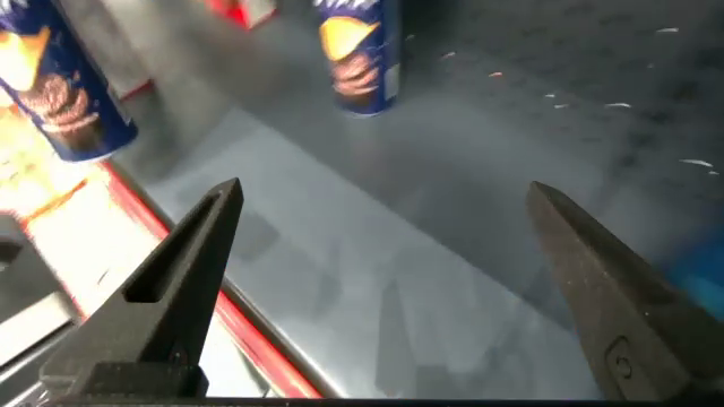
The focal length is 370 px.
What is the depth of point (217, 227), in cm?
10.1
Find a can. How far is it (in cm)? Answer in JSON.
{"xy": [360, 22], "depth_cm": 30.7}
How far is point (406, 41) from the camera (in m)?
0.416
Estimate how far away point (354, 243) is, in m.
0.307
